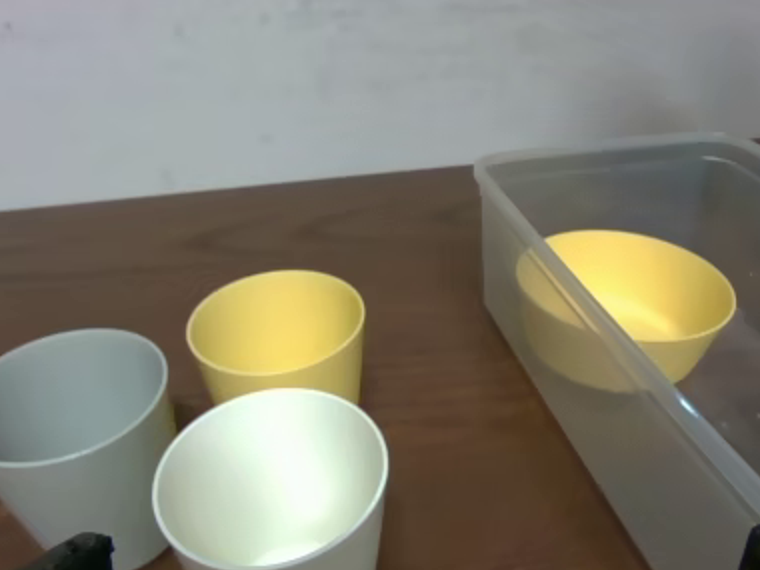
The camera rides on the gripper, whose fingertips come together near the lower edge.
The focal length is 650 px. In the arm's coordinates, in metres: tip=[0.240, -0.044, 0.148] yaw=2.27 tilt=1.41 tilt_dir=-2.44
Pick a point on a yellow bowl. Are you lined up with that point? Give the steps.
Yellow bowl: at (657, 285)
Spot straight below the gripper: below the image
Gap right in the image ≈ 0.146 m
Gap up in the image ≈ 0.277 m
Image right, in the arm's axes = (cos(yaw), sin(yaw)) = (cos(2.27), sin(2.27)) = (-0.644, 0.765)
Image up, in the arm's axes = (-sin(yaw), cos(yaw)) = (-0.765, -0.644)
Move = gap right × image right + gap up × image up = 0.146 × (-0.644, 0.765) + 0.277 × (-0.765, -0.644) = (-0.306, -0.067) m
Goal = tip + move = (0.240, -0.044) + (-0.306, -0.067) = (-0.066, -0.111) m
Length of the move = √((-0.306)² + (-0.067)²) = 0.313 m
Lined up (within 0.02 m)? 0.313 ≥ 0.02, so no
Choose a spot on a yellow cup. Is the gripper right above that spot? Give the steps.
Yellow cup: at (279, 323)
Spot straight below the gripper: below the image
Gap right in the image ≈ -0.065 m
Gap up in the image ≈ 0.202 m
Image right, in the arm's axes = (cos(yaw), sin(yaw)) = (cos(2.27), sin(2.27)) = (-0.644, 0.765)
Image up, in the arm's axes = (-sin(yaw), cos(yaw)) = (-0.765, -0.644)
Move = gap right × image right + gap up × image up = -0.065 × (-0.644, 0.765) + 0.202 × (-0.765, -0.644) = (-0.113, -0.180) m
Goal = tip + move = (0.240, -0.044) + (-0.113, -0.180) = (0.127, -0.224) m
Length of the move = √((-0.113)² + (-0.180)²) = 0.213 m
Lined up (within 0.02 m)? 0.213 ≥ 0.02, so no
